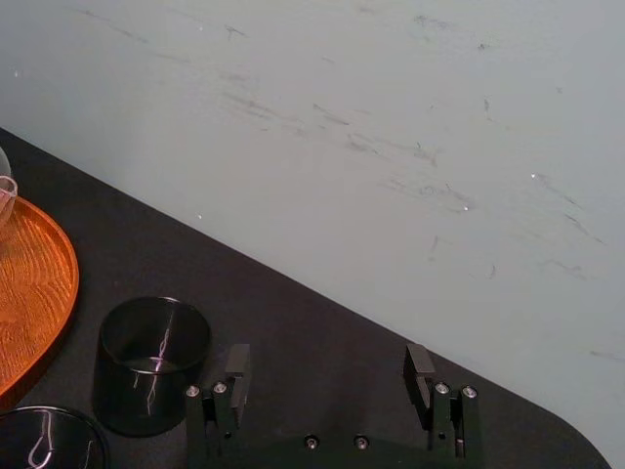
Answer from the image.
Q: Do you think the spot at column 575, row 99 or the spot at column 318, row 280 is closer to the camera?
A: The spot at column 575, row 99
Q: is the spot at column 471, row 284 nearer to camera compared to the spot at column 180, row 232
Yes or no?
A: Yes
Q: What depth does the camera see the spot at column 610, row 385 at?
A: 38.0 cm
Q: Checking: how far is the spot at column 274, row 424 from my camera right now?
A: 27.7 cm
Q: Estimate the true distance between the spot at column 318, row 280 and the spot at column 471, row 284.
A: 16.4 cm
